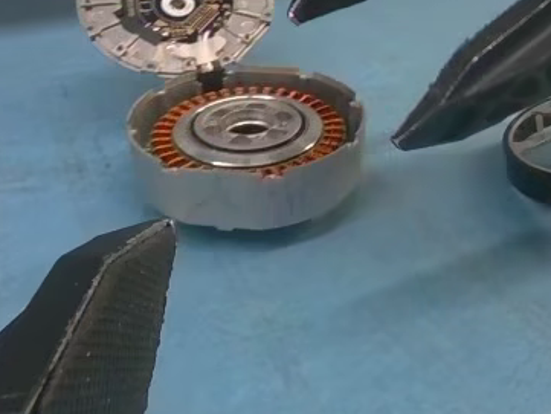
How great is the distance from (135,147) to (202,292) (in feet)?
0.194

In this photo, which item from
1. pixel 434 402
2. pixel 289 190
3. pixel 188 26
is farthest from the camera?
pixel 188 26

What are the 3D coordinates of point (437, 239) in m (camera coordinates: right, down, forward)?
(0.060, 0.012, 0.221)

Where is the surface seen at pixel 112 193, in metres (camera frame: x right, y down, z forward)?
(-0.067, -0.006, 0.253)

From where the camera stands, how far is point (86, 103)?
323 mm

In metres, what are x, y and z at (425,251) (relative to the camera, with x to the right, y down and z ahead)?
(0.054, 0.016, 0.216)

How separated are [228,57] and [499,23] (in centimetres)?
15.1

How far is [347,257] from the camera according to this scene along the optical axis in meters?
0.215

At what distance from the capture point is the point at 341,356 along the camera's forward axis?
0.180 m

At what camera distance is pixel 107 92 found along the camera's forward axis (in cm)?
33.2

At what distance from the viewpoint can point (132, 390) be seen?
8.6 centimetres

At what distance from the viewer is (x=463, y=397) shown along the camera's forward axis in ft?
0.545

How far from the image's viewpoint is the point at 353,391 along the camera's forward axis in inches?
6.68

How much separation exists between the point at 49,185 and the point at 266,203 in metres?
0.107

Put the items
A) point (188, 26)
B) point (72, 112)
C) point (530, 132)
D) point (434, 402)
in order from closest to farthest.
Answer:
point (434, 402) → point (530, 132) → point (188, 26) → point (72, 112)

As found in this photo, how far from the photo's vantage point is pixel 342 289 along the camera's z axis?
20.3 cm

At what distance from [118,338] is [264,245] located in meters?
0.142

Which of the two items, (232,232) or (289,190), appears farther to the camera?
(232,232)

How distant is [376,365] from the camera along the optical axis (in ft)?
0.579

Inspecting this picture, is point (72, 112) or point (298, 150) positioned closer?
point (298, 150)

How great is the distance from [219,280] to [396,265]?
62 millimetres

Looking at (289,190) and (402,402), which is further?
(289,190)

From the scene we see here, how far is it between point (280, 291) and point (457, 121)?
0.085 metres
